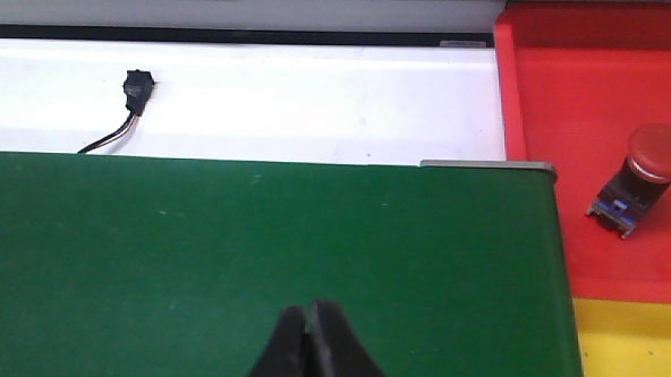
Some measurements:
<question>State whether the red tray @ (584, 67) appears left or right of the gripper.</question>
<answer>right</answer>
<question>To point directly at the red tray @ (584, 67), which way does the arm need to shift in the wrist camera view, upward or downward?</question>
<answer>up</answer>
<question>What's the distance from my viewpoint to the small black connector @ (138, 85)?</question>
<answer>469 mm</answer>
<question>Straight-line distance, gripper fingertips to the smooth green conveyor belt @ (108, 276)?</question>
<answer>229 mm</answer>
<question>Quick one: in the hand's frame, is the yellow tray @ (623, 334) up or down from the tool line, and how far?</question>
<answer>down 124 mm</answer>
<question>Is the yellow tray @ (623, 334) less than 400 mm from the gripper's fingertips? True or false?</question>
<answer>true</answer>
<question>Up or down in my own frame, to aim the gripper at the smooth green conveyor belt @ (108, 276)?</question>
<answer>down</answer>
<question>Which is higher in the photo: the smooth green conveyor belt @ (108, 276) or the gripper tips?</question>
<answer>the smooth green conveyor belt @ (108, 276)</answer>
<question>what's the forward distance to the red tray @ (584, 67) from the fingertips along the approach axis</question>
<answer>361 mm</answer>
